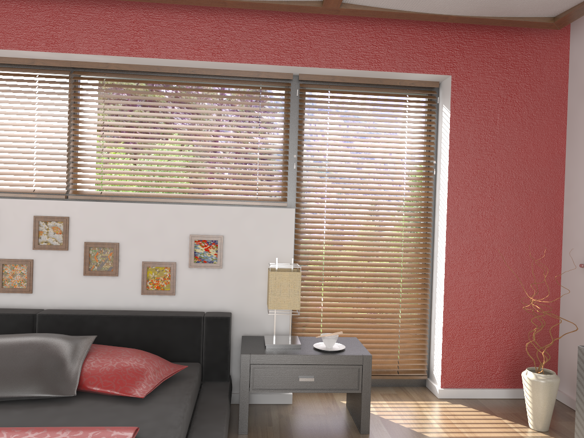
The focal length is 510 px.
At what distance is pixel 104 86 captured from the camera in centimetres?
326

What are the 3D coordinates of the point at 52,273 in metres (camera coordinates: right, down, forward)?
(-1.42, 0.32, 2.99)

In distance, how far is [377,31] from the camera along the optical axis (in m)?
3.24

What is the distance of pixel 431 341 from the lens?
349cm

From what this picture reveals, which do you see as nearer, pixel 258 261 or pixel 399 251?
pixel 258 261

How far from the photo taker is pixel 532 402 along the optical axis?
2.82 m

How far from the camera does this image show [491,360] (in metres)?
3.33

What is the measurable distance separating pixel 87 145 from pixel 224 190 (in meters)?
0.92

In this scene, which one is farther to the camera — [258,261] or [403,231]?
[403,231]

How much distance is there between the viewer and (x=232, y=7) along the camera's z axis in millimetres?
2960

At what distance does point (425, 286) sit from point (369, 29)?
174cm

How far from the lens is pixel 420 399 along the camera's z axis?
10.7 ft

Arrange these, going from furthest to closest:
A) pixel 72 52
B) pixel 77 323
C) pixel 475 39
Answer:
pixel 475 39 > pixel 72 52 > pixel 77 323

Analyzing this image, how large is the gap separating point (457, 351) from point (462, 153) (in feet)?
4.26

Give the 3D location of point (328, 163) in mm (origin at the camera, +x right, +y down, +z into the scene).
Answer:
(245, -376, 3418)

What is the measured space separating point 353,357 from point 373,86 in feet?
5.98

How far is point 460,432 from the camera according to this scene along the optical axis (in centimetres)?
278

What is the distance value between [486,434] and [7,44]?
3567mm

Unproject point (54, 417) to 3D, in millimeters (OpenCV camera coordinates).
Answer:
(-962, 803, 2049)

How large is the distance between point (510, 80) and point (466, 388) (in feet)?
6.69

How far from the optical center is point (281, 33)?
3.19 m

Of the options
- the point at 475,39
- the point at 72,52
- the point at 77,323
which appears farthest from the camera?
the point at 475,39

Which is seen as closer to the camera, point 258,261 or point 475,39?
point 258,261
